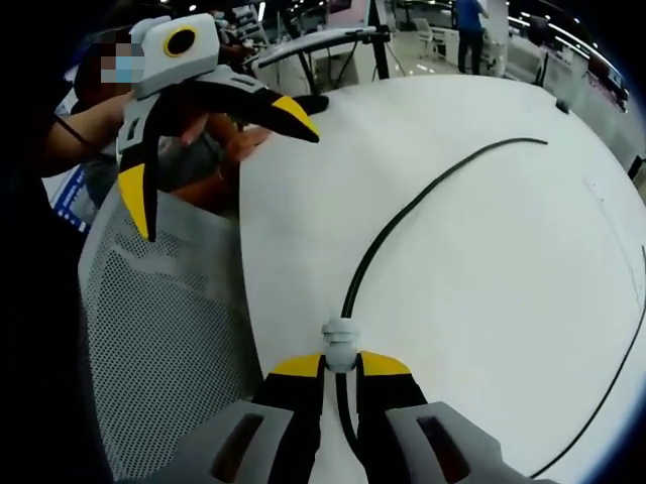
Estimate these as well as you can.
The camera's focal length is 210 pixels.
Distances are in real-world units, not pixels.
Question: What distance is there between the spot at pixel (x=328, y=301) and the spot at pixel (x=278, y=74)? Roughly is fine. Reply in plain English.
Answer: The distance is about 59 inches.

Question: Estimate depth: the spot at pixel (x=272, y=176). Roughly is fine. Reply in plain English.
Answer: It's about 11 inches away.

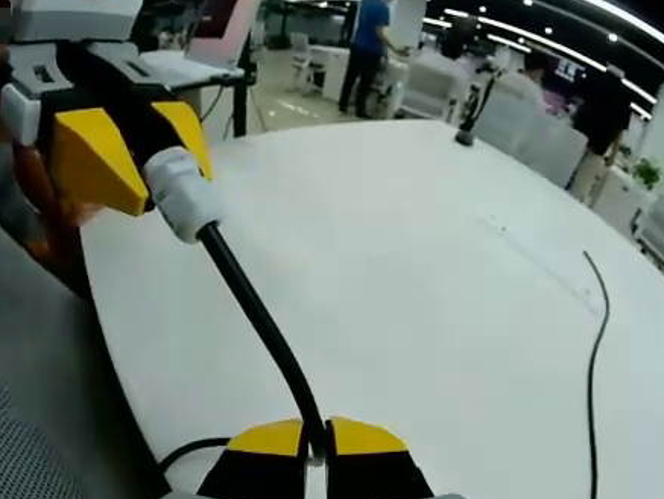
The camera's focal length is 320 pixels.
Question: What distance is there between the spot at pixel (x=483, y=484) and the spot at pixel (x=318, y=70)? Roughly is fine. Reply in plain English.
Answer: The distance is about 177 inches.

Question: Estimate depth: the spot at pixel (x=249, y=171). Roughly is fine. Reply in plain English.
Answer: It's about 21 inches away.

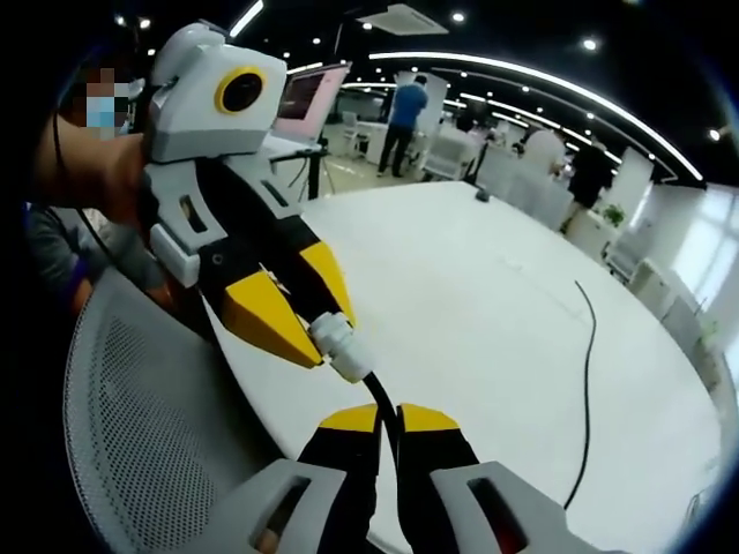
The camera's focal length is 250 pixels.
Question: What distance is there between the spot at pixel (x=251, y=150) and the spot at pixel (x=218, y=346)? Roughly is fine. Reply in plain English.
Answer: The distance is about 10 inches.

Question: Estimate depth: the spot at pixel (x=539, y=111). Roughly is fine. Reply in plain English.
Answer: It's about 146 inches away.

